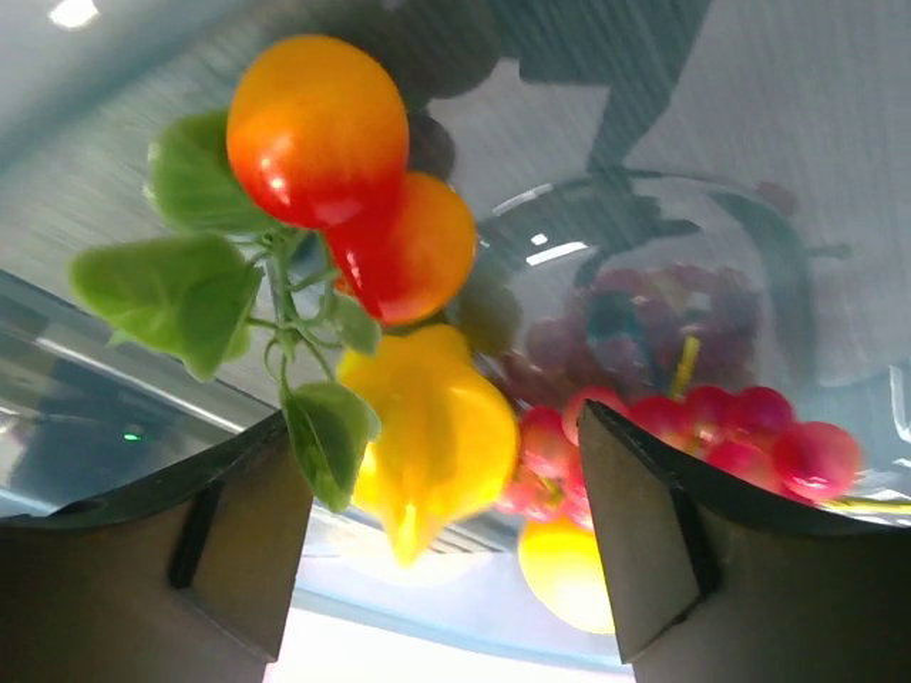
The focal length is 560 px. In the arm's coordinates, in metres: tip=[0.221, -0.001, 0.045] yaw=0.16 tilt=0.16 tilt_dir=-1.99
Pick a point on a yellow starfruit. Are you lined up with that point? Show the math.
Yellow starfruit: pixel (434, 419)
Going straight down, the gripper lands at: (450, 377)
Error right in the picture ≈ -0.003 m
Error up in the picture ≈ -0.008 m
Picture right, in the arm's axes = (cos(yaw), sin(yaw)) = (cos(0.16), sin(0.16)) = (0.987, 0.159)
Picture up, in the arm's axes = (-sin(yaw), cos(yaw)) = (-0.159, 0.987)
Move = error right · picture right + error up · picture up = -0.003 · (0.987, 0.159) + (-0.008) · (-0.159, 0.987) = (-0.002, -0.008) m
New position = tip + move = (0.221, -0.001) + (-0.002, -0.008) = (0.219, -0.009) m
Length of the move = √((-0.002)² + (-0.008)²) = 0.008 m
Lined up (within 0.02 m)? 0.008 < 0.02, so yes
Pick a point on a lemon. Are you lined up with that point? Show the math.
Lemon: pixel (570, 568)
Going straight down, the gripper lands at: (450, 377)
Error right in the picture ≈ 0.048 m
Error up in the picture ≈ -0.089 m
Picture right, in the arm's axes = (cos(yaw), sin(yaw)) = (cos(0.16), sin(0.16)) = (0.987, 0.159)
Picture up, in the arm's axes = (-sin(yaw), cos(yaw)) = (-0.159, 0.987)
Move = error right · picture right + error up · picture up = 0.048 · (0.987, 0.159) + (-0.089) · (-0.159, 0.987) = (0.062, -0.080) m
New position = tip + move = (0.221, -0.001) + (0.062, -0.080) = (0.283, -0.081) m
Length of the move = √(0.062² + (-0.080)²) = 0.101 m
Lined up (within 0.02 m)? 0.101 ≥ 0.02, so no
